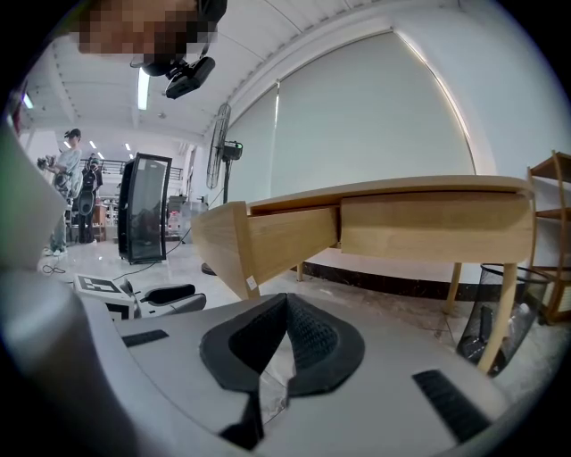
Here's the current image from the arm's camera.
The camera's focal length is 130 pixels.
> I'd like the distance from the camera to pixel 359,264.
About 70.0 cm.
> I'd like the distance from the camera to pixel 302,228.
About 20.6 cm.
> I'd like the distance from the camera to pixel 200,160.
About 342.7 cm.
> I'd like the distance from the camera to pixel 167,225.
About 252.6 cm.
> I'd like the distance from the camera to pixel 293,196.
About 31.9 cm.
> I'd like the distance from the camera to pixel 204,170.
About 300.1 cm.
